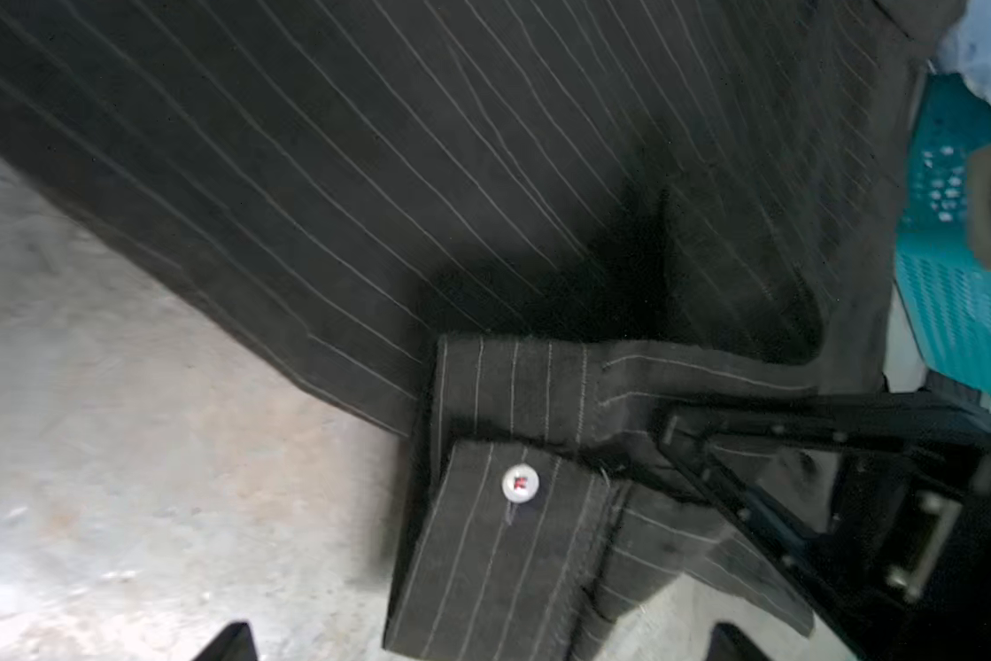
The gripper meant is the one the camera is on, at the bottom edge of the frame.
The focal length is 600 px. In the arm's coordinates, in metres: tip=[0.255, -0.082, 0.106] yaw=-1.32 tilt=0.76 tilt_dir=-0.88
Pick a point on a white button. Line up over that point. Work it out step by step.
White button: pixel (519, 479)
Spot straight below the gripper: (241, 453)
Offset right in the image ≈ 0.070 m
Offset up in the image ≈ -0.015 m
Image right, in the arm's axes = (cos(yaw), sin(yaw)) = (cos(-1.32), sin(-1.32)) = (0.248, -0.969)
Image up, in the arm's axes = (-sin(yaw), cos(yaw)) = (0.969, 0.248)
Move = offset right × image right + offset up × image up = 0.070 × (0.248, -0.969) + (-0.015) × (0.969, 0.248) = (0.003, -0.072) m
Target = tip + move = (0.255, -0.082) + (0.003, -0.072) = (0.258, -0.154) m
Distance to move = √(0.003² + (-0.072)²) = 0.072 m
Already lined up (within 0.02 m)? 0.072 ≥ 0.02, so no
